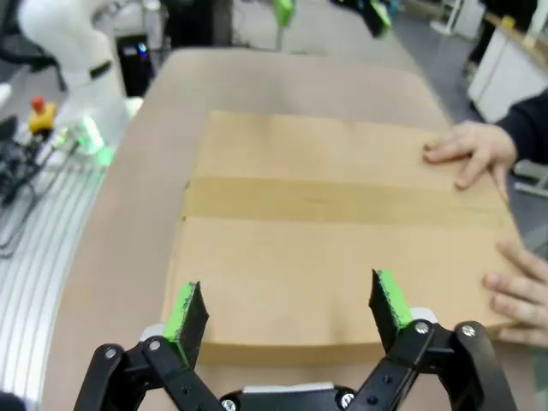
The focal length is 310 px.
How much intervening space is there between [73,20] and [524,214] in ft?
7.61

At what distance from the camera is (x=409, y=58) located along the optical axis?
260.3 cm

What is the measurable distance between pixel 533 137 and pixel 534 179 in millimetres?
2119

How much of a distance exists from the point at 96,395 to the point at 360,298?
0.18 m

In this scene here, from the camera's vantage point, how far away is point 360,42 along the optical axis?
2.62m

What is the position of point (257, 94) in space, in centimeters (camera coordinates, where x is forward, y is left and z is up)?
(53.9, 3.1, 21.3)

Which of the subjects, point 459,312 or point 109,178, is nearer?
point 459,312

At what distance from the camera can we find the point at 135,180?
40.0cm

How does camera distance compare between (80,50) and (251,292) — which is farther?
(80,50)

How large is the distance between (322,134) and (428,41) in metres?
3.85

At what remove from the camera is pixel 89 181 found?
546 mm

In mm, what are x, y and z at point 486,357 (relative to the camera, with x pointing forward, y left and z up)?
(70, -63, -43)

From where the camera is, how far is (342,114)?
52.8 centimetres

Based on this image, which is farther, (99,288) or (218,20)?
(218,20)

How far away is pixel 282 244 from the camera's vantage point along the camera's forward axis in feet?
0.78

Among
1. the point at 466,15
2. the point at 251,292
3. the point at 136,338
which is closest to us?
the point at 251,292

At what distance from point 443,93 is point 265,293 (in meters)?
2.73

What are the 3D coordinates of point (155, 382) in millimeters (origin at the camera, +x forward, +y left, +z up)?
(94, 42, -61)

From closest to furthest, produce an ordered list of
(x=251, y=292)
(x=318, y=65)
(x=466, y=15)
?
(x=251, y=292)
(x=318, y=65)
(x=466, y=15)

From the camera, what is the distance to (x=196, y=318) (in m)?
0.12

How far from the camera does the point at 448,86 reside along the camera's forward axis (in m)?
2.38

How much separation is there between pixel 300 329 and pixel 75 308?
0.853 ft

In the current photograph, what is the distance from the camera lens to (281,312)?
20.4cm
